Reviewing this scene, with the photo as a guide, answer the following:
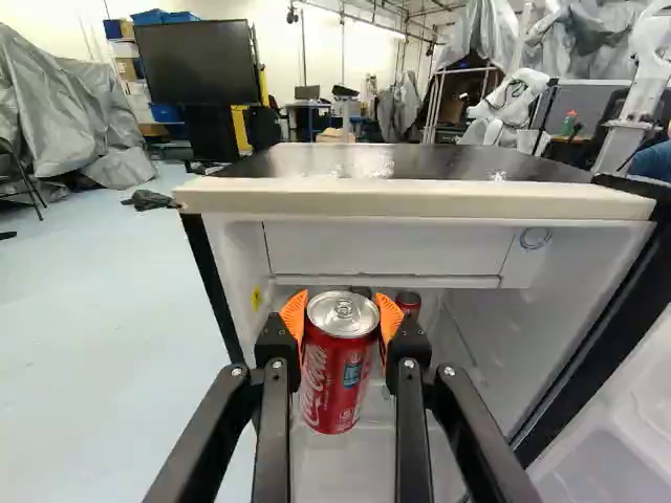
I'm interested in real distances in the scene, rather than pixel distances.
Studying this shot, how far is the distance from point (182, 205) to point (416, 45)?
9.390 m

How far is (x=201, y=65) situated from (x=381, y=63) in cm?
591.9

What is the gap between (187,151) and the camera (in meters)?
4.866

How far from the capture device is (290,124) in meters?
6.565

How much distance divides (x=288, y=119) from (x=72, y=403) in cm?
711.9

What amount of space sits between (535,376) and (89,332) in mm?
1620

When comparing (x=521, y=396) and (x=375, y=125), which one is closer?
(x=521, y=396)

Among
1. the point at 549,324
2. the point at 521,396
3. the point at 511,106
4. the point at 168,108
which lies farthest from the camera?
the point at 168,108

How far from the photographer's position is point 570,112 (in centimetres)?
241.6

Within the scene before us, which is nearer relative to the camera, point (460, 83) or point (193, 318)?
point (193, 318)

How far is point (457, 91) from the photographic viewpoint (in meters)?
4.409

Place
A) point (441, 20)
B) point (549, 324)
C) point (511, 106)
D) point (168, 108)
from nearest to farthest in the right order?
point (549, 324) → point (511, 106) → point (168, 108) → point (441, 20)

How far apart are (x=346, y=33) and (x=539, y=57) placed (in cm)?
545.9

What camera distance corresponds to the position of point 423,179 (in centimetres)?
25.3

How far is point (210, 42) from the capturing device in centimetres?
293.2

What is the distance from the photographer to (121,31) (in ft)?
11.605

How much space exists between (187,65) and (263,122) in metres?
1.429

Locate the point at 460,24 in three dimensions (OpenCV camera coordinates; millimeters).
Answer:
(1877, -3891, 3987)

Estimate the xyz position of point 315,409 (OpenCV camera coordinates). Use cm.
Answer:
(-1.9, 9.0, 15.3)

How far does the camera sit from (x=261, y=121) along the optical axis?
4.367 metres

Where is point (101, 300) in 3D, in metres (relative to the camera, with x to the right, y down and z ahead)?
(-1.289, 0.199, 1.294)

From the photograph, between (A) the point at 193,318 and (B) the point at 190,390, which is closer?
(B) the point at 190,390

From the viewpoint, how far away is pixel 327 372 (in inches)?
5.45
